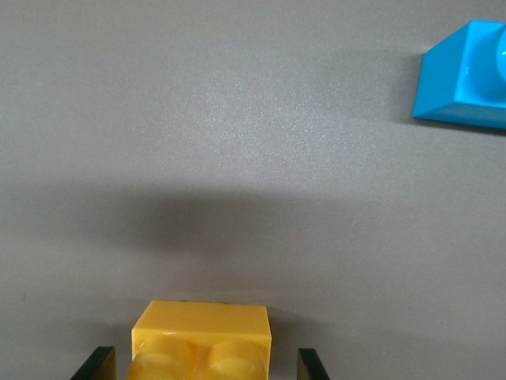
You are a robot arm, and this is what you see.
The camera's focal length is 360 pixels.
For the fingertips to meet the block at column 203, row 348, what sideways, vertical and forward/back shift is required (centimetres)?
Answer:
Left: 0.1 cm, up: 0.9 cm, back: 0.7 cm
